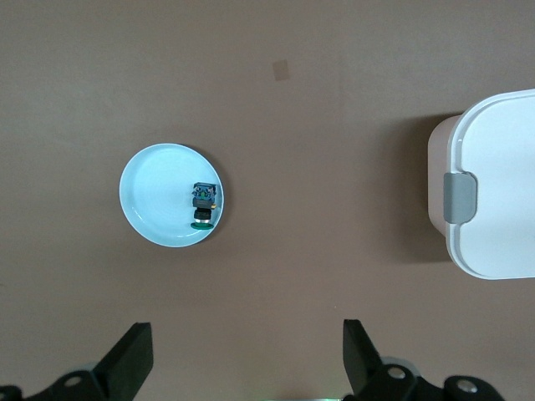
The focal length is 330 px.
<question>To shove the box seen at 501,185 toward the middle of the image, which side of it do you press on, left or right?
A) left
B) right</question>
<answer>B) right</answer>
<question>If you ran np.fliplr on the photo, which side would the box seen at 501,185 appear on, left or right?
A) left
B) right</question>
<answer>A) left</answer>
